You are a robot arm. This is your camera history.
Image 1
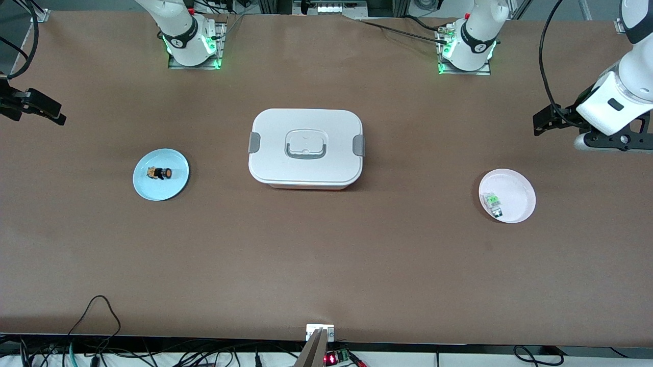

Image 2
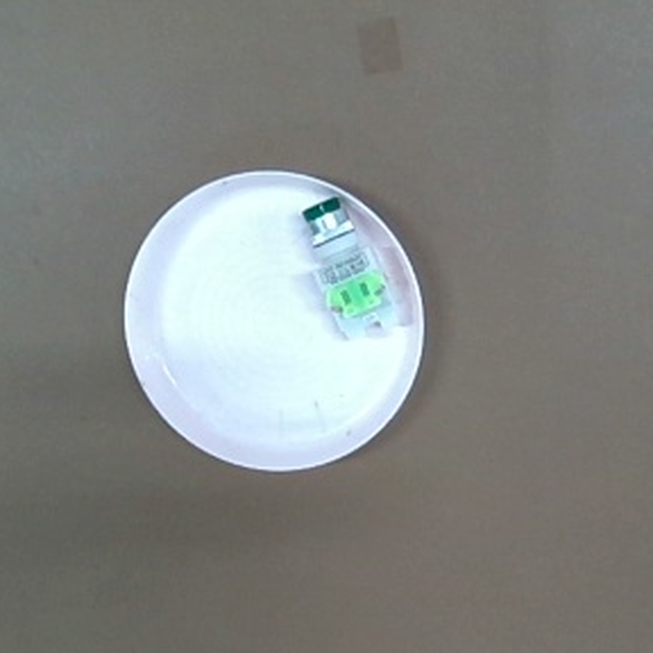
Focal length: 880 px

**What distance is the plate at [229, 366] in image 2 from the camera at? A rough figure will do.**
562 millimetres

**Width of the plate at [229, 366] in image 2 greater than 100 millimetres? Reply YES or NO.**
YES

